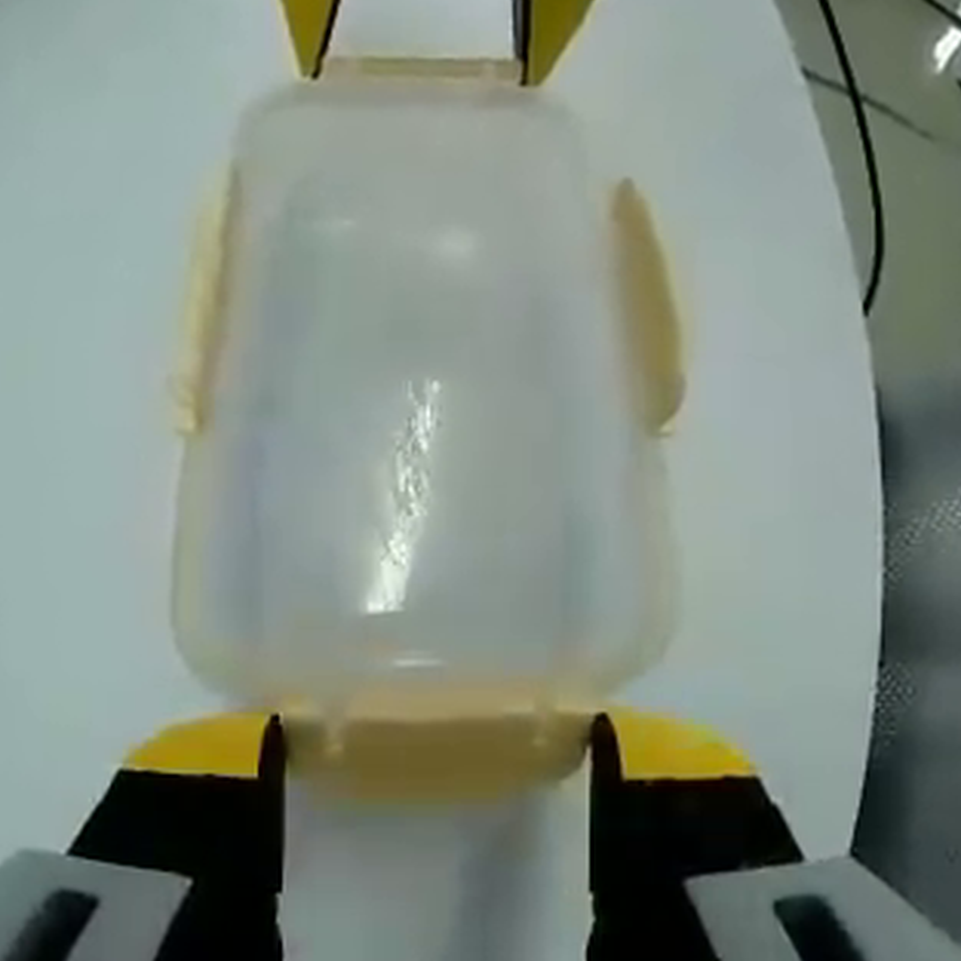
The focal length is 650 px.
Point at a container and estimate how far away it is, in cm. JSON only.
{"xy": [425, 517], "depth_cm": 20.0}
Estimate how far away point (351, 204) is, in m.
0.241
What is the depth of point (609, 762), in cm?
9.3
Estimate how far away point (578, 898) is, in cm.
16.3
